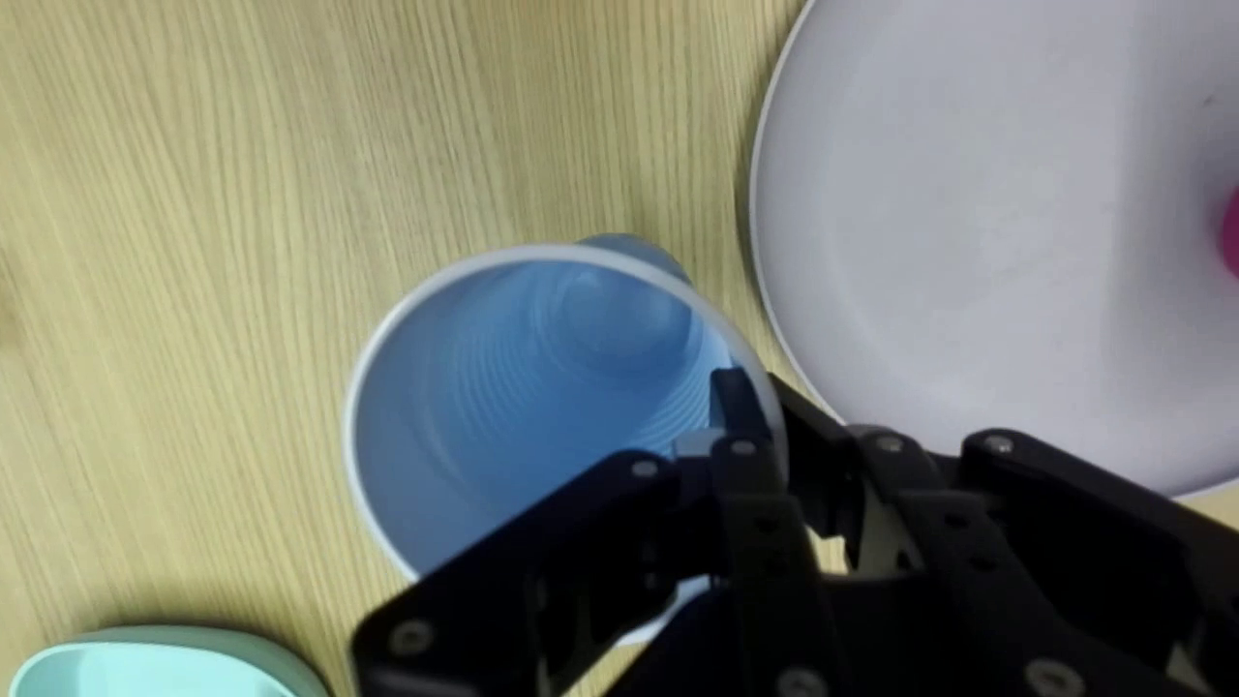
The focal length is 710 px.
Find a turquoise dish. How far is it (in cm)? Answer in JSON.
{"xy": [122, 661], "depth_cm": 40.1}
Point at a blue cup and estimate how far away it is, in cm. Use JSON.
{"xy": [535, 366], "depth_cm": 24.2}
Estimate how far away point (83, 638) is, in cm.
39.0
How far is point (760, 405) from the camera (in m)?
0.149
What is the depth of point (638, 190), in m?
0.295
